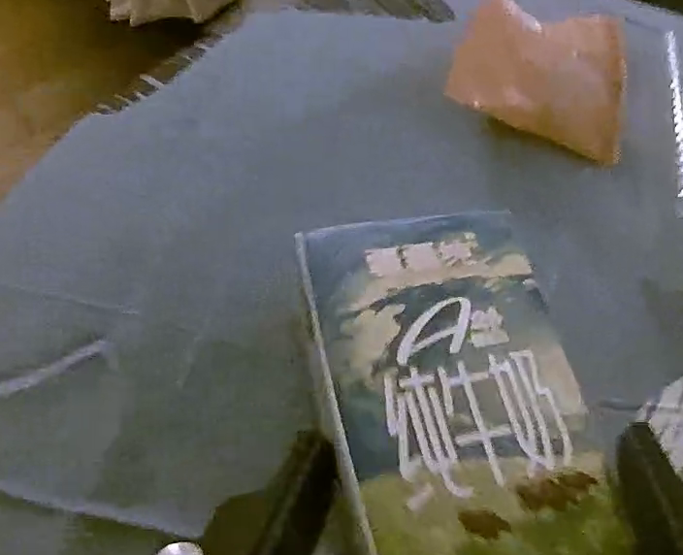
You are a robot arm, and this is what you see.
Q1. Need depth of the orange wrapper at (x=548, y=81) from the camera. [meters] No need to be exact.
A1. Approx. 0.19 m

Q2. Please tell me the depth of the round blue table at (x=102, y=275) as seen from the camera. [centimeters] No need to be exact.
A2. Approx. 15 cm

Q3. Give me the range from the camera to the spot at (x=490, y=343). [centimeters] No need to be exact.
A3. Approx. 11 cm

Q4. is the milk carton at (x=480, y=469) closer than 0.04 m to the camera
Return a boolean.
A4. False

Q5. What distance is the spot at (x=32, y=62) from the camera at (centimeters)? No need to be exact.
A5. Approx. 100 cm

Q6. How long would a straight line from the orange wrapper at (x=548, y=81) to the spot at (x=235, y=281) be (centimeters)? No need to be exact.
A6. Approx. 13 cm

